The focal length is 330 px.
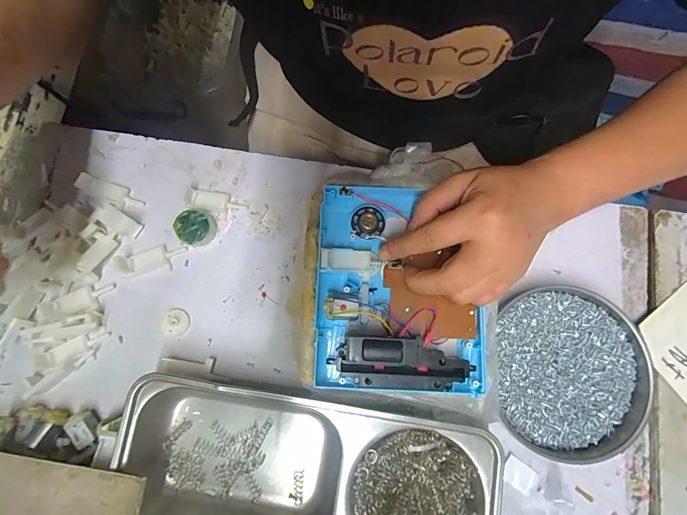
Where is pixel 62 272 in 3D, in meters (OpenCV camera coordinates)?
(-0.246, 0.013, 0.291)

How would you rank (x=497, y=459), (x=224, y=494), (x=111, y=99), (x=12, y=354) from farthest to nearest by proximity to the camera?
(x=111, y=99), (x=12, y=354), (x=224, y=494), (x=497, y=459)

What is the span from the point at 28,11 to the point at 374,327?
0.34 m

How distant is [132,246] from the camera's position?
313 millimetres

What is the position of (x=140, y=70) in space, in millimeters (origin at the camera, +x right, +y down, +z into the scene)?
(-542, -500, 887)

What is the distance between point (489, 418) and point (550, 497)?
0.304ft

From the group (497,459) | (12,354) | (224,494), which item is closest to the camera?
(497,459)

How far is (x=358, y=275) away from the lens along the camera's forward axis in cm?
27.4

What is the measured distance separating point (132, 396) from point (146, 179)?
0.650 ft

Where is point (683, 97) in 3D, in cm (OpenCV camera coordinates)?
(25.3, -11.9, 24.7)

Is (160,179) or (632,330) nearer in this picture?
(632,330)

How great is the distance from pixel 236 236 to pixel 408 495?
0.839 feet

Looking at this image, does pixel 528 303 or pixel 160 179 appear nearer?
pixel 528 303

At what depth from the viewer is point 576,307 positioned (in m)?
0.29

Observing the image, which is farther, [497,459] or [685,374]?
[685,374]

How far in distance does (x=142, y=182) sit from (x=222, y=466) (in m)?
0.27

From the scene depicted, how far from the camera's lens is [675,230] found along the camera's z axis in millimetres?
312

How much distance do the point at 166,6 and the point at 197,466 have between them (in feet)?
3.67

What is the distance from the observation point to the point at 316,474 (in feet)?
0.89

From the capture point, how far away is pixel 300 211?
0.32 m

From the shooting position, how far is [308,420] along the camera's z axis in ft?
0.92

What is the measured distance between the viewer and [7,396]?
288 millimetres

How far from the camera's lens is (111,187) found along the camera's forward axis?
31.9cm
